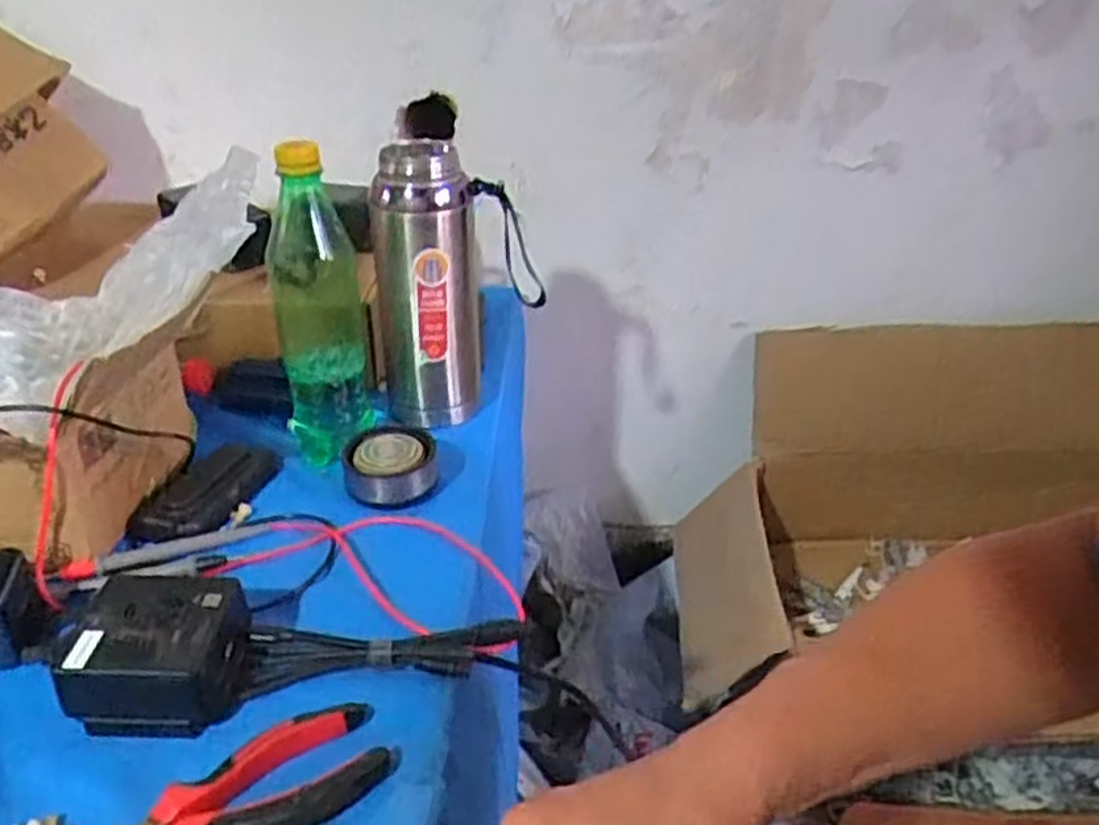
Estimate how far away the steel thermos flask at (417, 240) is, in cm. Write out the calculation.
Opposite edges: (413, 100), (440, 426)
Real size ≈ 26.2 cm
Size in pixels = √((440 - 413)² + (426 - 100)²) = 327 px
Focal length ≈ 890 px
Depth = focal length × real size / size in pixels = 890 × 26.2 / 327 = 71.3 cm
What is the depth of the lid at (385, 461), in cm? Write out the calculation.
Opposite edges: (342, 466), (439, 467)
Real size ≈ 7.2 cm
Size in pixels = √((439 - 342)² + (467 - 466)²) = 97 px
Depth = focal length × real size / size in pixels = 890 × 7.2 / 97 = 66.1 cm
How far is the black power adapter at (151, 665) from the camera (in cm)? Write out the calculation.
Opposite edges: (53, 657), (245, 657)
Real size ≈ 10.5 cm
Size in pixels = 245 - 53 = 192 px
Depth = focal length × real size / size in pixels = 890 × 10.5 / 192 = 48.7 cm
